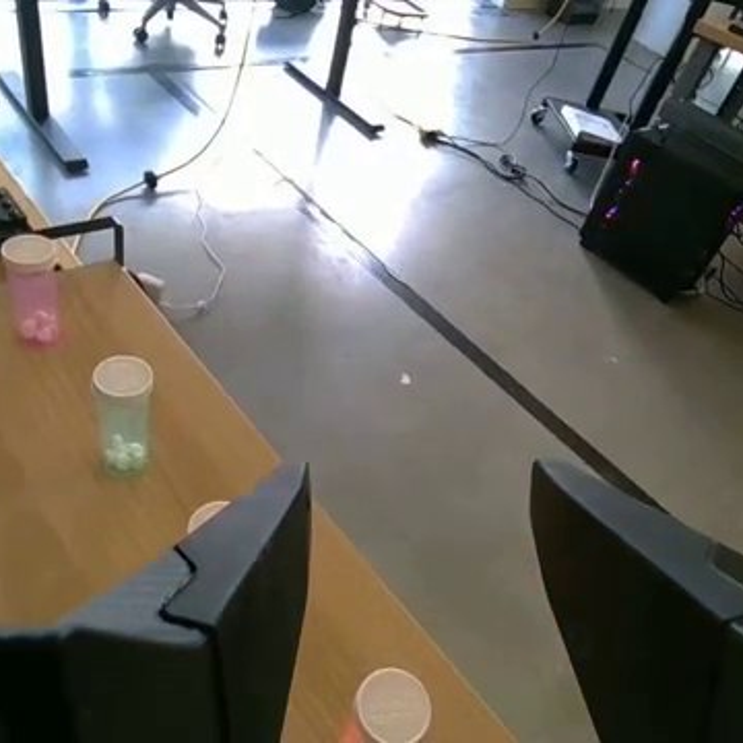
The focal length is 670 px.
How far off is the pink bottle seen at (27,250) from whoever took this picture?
35.3 centimetres

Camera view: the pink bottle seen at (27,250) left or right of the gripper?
Left

